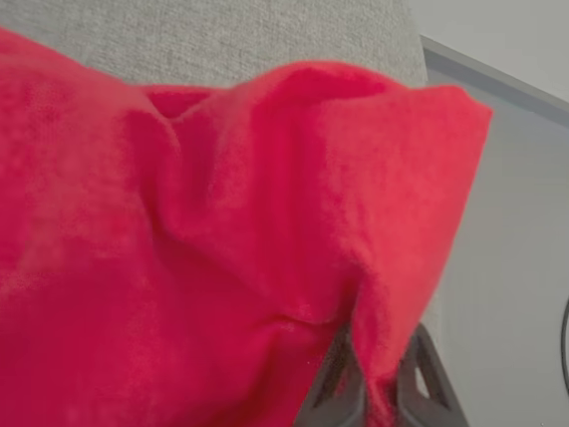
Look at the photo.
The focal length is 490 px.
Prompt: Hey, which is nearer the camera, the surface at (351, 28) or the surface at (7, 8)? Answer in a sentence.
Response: The surface at (7, 8) is nearer the lens.

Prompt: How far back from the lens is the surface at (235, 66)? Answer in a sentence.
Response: It's 0.241 m away.

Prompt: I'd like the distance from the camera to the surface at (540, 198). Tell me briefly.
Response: 0.705 m.

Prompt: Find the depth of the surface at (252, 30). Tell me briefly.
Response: 0.257 m, roughly.

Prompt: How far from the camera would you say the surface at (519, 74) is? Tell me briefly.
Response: Roughly 0.717 m from the viewpoint.

